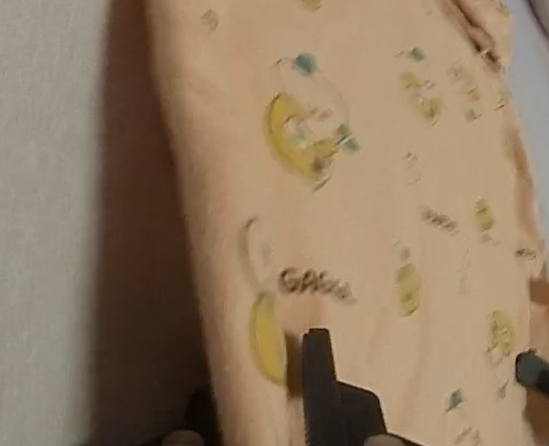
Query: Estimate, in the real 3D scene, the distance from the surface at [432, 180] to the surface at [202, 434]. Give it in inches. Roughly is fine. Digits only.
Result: 7
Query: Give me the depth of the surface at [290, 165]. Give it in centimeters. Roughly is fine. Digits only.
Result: 16
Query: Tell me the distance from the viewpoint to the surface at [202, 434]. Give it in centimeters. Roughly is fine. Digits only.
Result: 9
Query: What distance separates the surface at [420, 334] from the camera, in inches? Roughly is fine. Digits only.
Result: 8
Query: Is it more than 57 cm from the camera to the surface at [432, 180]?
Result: No.
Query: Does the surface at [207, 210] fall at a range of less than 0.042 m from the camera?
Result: No.
